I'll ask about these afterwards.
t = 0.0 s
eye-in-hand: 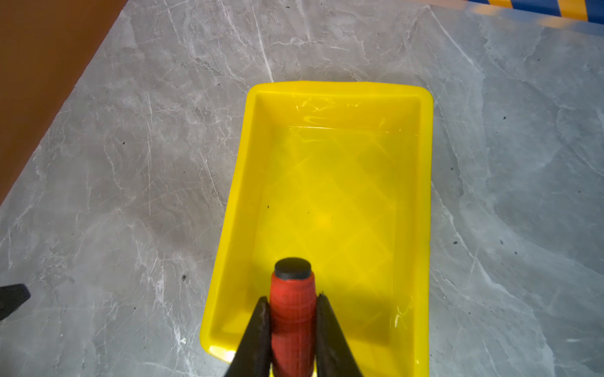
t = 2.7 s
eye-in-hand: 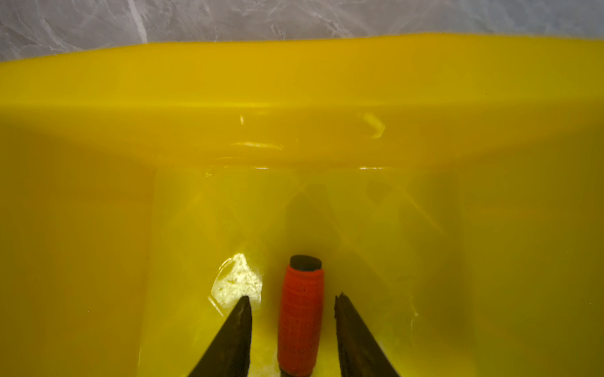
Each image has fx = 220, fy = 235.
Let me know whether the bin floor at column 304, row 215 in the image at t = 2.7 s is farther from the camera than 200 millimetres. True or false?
false

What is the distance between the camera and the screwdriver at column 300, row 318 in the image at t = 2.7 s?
The depth is 95 millimetres.

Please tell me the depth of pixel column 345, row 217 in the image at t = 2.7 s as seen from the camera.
114 millimetres from the camera.

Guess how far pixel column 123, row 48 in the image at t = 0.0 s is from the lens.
394 millimetres from the camera.

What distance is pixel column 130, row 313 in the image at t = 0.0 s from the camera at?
About 288 millimetres from the camera.

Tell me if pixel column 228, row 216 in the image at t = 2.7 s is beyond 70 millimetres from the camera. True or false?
true

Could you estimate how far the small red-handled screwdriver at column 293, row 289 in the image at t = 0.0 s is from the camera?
The camera is 78 millimetres from the small red-handled screwdriver at column 293, row 289 in the image at t = 0.0 s.

